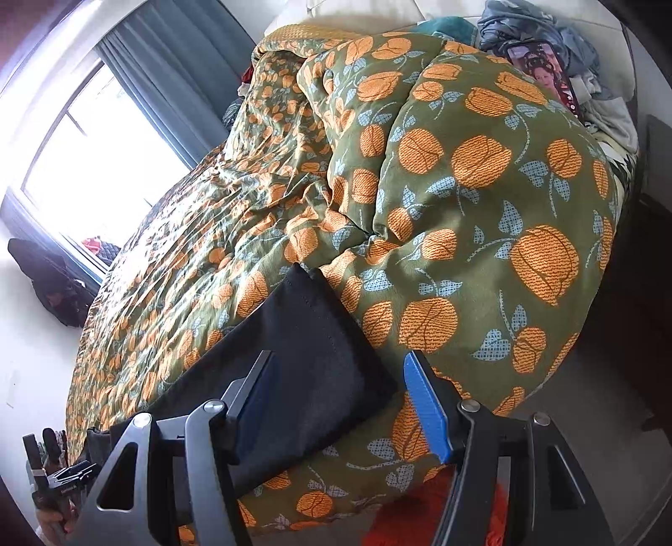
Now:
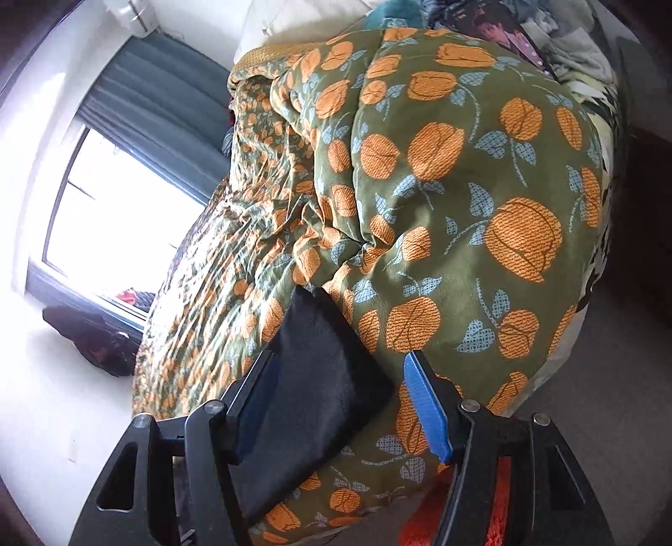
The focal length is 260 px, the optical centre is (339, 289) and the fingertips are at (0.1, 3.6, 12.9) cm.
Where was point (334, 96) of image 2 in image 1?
[383, 83]
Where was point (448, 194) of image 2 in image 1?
[481, 205]
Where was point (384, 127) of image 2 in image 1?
[433, 125]
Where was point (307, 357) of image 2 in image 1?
[297, 341]
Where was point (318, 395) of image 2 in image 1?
[307, 384]
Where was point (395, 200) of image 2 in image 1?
[427, 197]
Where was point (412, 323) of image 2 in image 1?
[429, 321]
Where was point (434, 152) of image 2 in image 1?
[479, 163]
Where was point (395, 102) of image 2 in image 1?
[450, 106]
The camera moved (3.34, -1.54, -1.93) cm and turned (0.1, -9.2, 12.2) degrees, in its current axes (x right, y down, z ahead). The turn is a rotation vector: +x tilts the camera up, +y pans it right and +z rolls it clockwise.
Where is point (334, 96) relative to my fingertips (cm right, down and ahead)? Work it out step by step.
Match in image 1: (383, 83)
Lens distortion: noticeable, but triangulation still works here
Without the rotation = (383, 83) rotated by (-0.1, 9.2, -12.2) degrees = (380, 69)
Shift in x = 380 - 334 = 46 px
Pixels from centre = 380 - 339 = 41 px
Depth = (focal length × move right - pixels from centre × move ahead) / shift = (260 × 3.34 - 41 × (-1.93)) / 46 = (868.4 - (-79.13)) / 46 = 947.53 / 46 = 20.6 cm
Right of the camera ≈ -0.5 cm
Down from the camera ≈ -19.2 cm
From the fingertips = (right, down, depth) - fingertips = (-0.5, -19.2, 20.6) - (0.1, 3.6, 12.9) = (-0.6, -22.8, 7.7) cm
Is that point where the fingertips would close? no
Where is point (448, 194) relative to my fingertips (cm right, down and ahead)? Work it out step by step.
Match in image 1: (481, 205)
Lens distortion: too large to triangulate
Depth ≈ 15.5 cm
Right of the camera ≈ 7.3 cm
Down from the camera ≈ -6.4 cm
From the fingertips = (right, down, depth) - fingertips = (7.3, -6.4, 15.5) - (0.1, 3.6, 12.9) = (7.2, -10.0, 2.6) cm
Is that point where the fingertips would close? no
